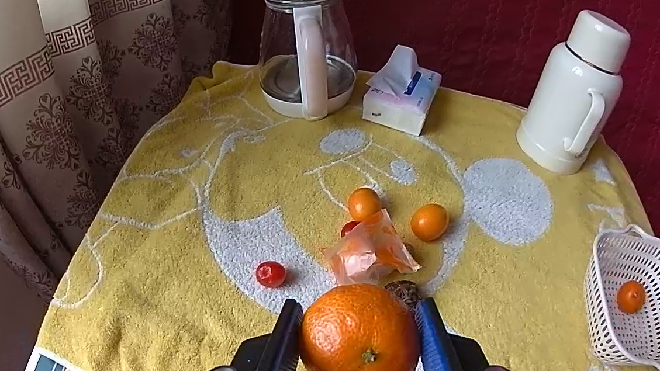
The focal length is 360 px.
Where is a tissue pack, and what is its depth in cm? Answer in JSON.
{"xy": [402, 94], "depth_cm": 49.7}
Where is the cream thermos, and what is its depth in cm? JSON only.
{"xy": [573, 94], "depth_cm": 40.4}
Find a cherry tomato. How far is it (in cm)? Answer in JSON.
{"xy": [269, 273], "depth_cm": 33.5}
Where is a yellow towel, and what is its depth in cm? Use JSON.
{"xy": [176, 193], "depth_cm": 41.5}
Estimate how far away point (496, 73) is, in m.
0.891
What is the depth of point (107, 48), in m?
0.574
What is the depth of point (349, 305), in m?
0.105
